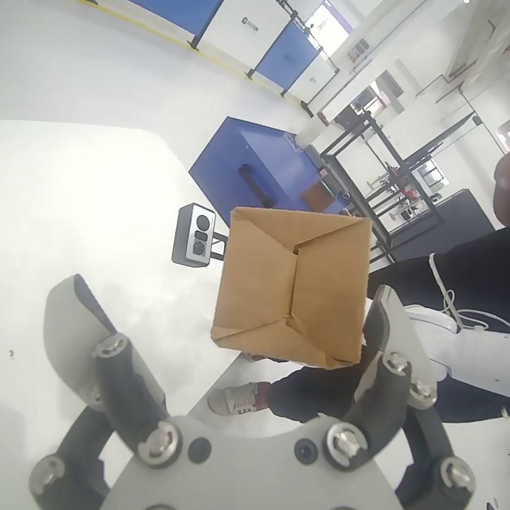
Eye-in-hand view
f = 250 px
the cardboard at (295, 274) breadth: 8.3 cm
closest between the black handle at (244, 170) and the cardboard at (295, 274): the cardboard
